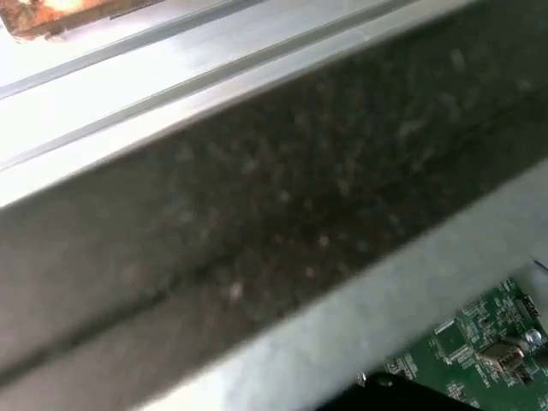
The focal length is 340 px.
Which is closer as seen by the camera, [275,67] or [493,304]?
[493,304]

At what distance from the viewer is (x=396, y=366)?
0.169m

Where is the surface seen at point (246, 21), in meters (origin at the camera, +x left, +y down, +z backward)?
(0.018, -0.118, -0.211)

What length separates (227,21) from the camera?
0.209 m

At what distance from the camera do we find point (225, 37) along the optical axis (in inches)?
8.15

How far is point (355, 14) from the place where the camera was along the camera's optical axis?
0.222 m

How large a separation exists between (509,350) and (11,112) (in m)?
0.288

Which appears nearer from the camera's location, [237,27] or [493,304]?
[493,304]

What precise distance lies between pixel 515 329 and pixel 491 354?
0.024 meters

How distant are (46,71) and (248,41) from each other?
0.117 metres

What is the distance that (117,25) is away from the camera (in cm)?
19.9

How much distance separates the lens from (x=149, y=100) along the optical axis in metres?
0.194

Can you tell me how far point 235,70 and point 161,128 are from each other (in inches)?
2.25

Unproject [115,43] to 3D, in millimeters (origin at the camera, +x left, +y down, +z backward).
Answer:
(93, -98, -196)

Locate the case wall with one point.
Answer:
[257, 240]

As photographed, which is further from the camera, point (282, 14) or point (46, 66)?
point (282, 14)

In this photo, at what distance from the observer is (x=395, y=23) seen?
0.735 ft

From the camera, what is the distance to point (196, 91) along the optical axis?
0.199 metres
